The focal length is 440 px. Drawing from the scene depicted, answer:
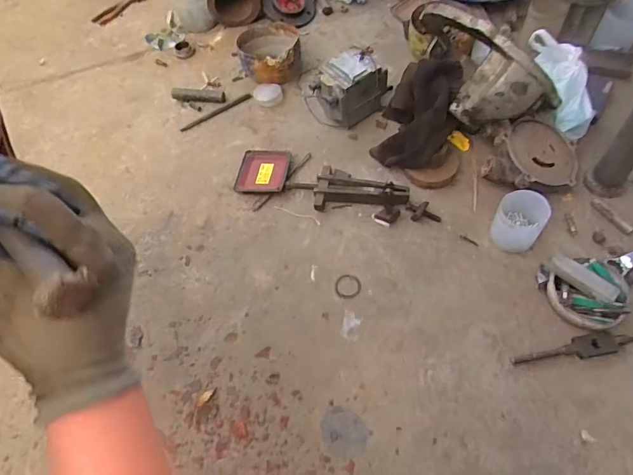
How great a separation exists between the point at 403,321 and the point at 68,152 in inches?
37.41

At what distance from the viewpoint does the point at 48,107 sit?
4.170ft

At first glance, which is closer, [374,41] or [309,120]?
[309,120]

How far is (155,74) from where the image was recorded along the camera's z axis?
1.259 metres

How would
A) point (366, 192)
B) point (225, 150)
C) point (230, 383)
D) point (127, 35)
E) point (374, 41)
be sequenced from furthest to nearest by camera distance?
1. point (127, 35)
2. point (374, 41)
3. point (225, 150)
4. point (366, 192)
5. point (230, 383)

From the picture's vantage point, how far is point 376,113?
112.6cm

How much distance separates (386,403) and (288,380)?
0.180m

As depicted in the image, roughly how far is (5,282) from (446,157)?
867 millimetres

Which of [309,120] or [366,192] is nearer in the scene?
[366,192]

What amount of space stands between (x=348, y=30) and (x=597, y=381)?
1090 mm

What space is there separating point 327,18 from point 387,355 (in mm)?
1030

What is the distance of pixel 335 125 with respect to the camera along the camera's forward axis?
1103 mm

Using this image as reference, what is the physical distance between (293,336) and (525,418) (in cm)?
43.7

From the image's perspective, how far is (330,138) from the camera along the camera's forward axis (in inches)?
43.31

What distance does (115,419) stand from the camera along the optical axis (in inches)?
10.89

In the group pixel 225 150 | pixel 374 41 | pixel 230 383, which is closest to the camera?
pixel 230 383

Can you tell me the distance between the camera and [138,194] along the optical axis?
1068 millimetres

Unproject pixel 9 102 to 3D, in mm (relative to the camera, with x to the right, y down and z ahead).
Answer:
(-897, -395, 1296)

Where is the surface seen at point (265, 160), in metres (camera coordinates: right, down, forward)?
(-0.122, -0.186, 1.065)

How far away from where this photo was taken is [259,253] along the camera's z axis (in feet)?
3.121

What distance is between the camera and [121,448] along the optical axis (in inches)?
10.72

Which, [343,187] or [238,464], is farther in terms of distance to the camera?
[343,187]

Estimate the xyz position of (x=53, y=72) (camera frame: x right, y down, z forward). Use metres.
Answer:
(-0.806, -0.507, 1.357)
